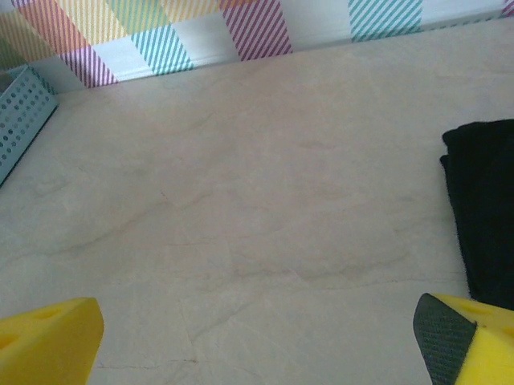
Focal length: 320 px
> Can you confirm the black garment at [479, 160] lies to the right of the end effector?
yep
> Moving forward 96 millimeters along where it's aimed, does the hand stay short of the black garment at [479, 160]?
yep
